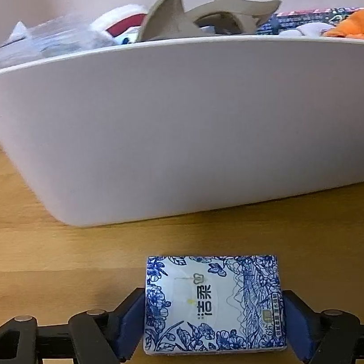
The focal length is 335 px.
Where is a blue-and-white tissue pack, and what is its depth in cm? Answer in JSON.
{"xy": [214, 304], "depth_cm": 13.4}
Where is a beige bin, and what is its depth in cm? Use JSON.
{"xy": [216, 131], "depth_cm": 11.9}
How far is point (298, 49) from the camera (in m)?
0.09
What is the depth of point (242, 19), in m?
0.14
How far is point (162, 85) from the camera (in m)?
0.10
